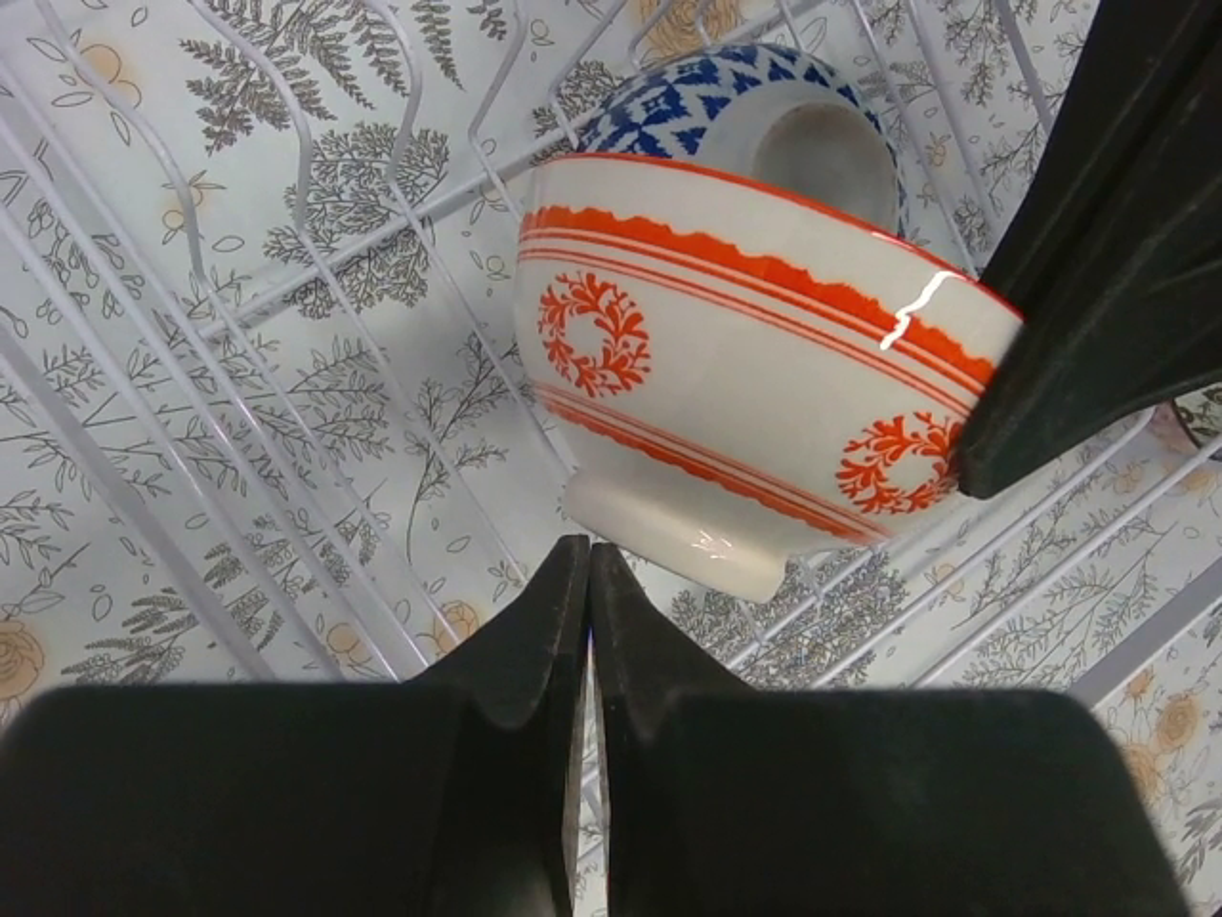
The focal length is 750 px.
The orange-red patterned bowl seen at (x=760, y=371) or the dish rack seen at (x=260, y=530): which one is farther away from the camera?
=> The dish rack
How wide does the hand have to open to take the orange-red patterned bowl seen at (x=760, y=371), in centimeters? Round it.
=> About 8 cm
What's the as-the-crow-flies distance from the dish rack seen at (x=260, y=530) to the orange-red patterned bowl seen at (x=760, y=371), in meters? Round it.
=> About 0.20 m
